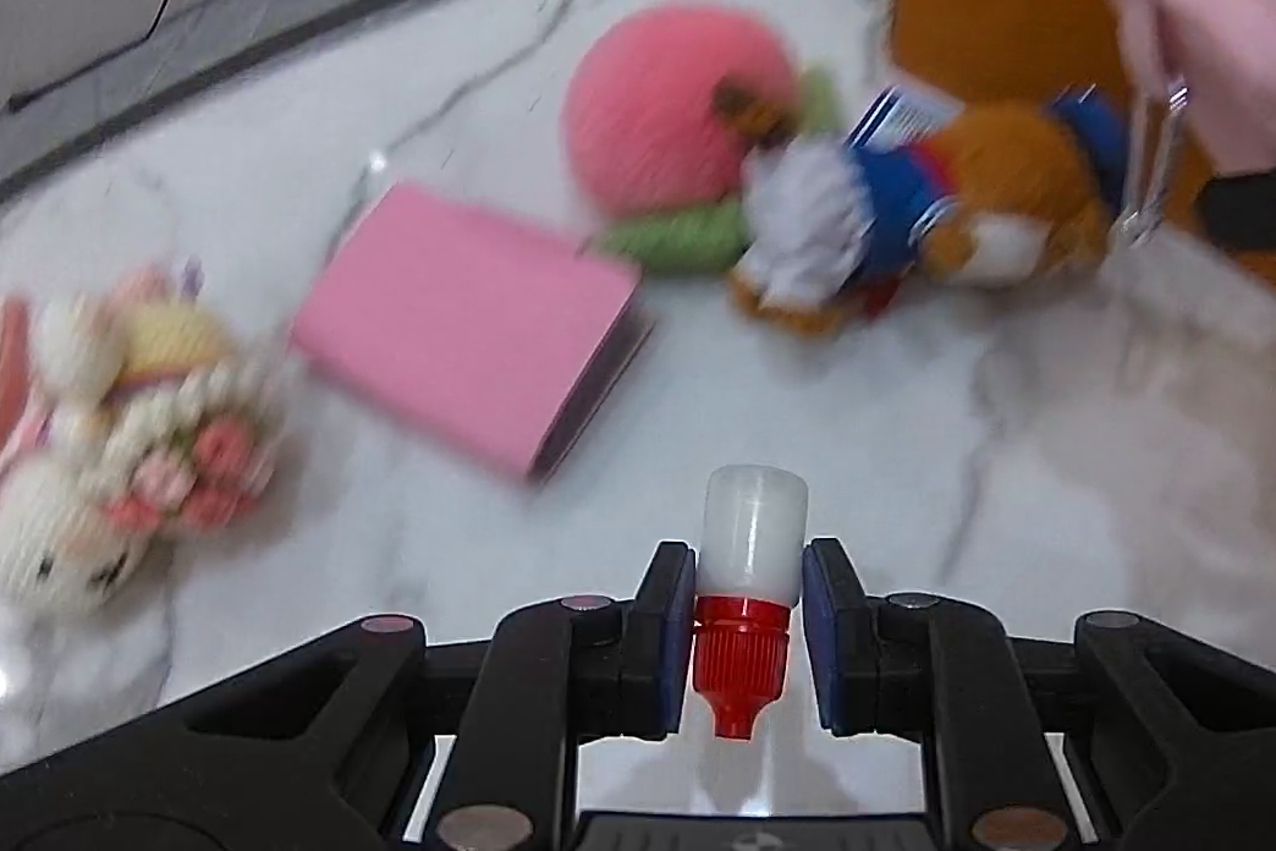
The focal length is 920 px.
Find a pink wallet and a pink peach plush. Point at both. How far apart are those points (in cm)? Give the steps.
Pink wallet: pixel (482, 328), depth: about 26.6 cm
Pink peach plush: pixel (644, 139), depth: about 27.3 cm
Gap in the image plane: about 7.5 cm
Depth gap = 27.3 - 26.6 = 0.7 cm
Total distance = sqrt(gap in the image plane^2 + depth gap^2) = sqrt(7.5^2 + 0.7^2) = 7.5 cm
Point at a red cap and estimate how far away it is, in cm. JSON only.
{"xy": [740, 637], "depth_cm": 13.9}
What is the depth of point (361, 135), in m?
0.352
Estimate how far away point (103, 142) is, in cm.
96.1
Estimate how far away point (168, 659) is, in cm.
22.1
